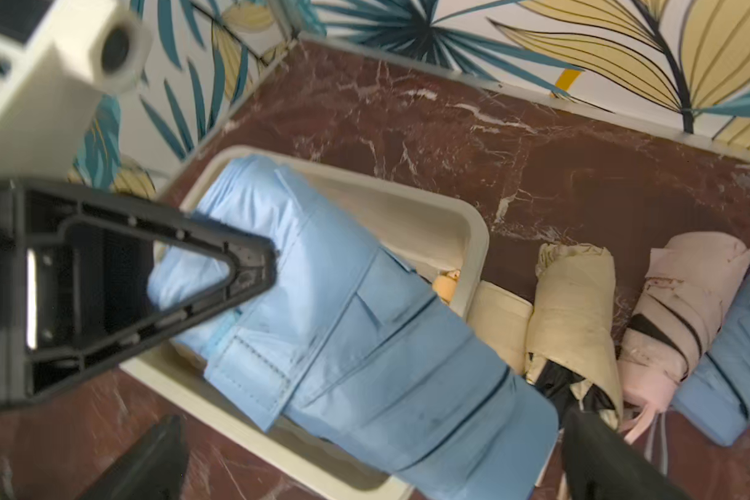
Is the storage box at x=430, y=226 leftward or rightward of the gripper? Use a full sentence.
In this image, the storage box sits on the gripper's right.
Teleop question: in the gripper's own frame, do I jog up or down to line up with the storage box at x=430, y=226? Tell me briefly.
You'd move down.
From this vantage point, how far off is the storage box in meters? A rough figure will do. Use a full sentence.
From the viewpoint of this photo, the storage box is 0.37m away.
